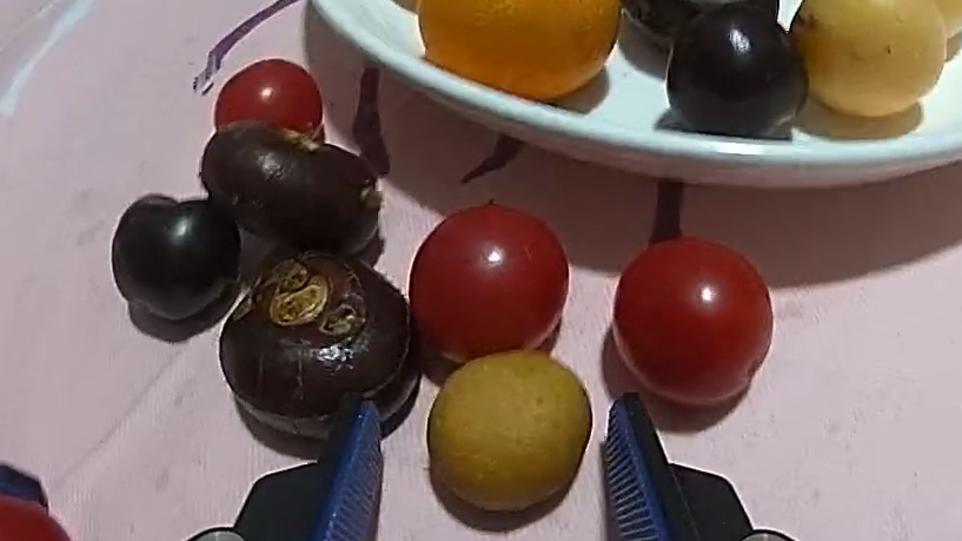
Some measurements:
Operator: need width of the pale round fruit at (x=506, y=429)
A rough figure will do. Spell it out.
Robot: Three centimetres
